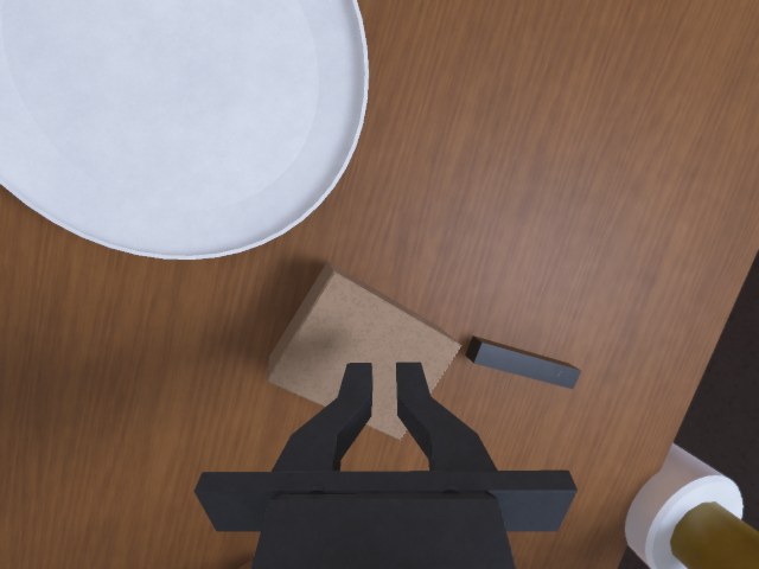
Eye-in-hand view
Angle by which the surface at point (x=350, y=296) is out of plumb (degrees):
90°
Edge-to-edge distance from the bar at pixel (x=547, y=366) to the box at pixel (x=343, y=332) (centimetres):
2.2 cm
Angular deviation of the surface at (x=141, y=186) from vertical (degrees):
90°
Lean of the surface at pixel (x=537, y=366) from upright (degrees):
89°
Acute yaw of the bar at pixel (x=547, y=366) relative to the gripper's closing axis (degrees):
21°
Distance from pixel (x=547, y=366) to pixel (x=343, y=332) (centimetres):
13.0 cm
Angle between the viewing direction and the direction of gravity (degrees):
19°
